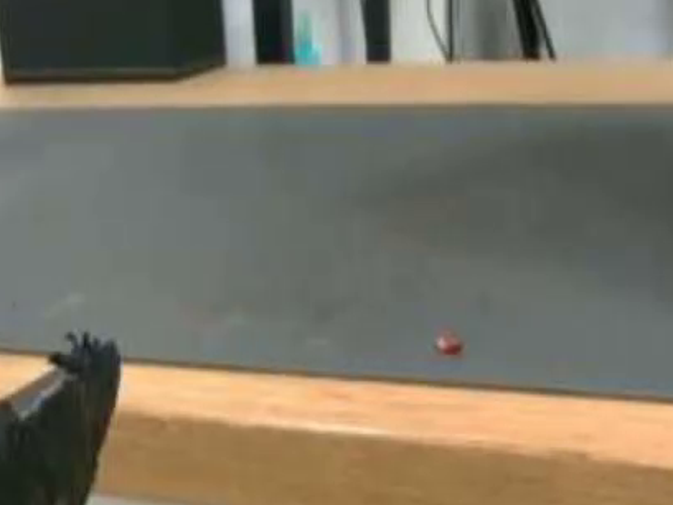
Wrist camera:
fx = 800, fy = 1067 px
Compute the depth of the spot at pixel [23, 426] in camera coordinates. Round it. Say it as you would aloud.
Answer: Ten centimetres
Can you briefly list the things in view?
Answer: Small red object, grey mat, wooden surface, dark box-like object, black gripper tip
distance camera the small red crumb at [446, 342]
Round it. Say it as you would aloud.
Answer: Twenty-five centimetres
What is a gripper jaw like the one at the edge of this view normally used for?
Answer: Grasping and holding objects
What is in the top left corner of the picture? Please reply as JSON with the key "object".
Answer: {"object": "dark box-like object"}
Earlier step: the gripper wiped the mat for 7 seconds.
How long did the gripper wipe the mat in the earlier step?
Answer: 7 seconds
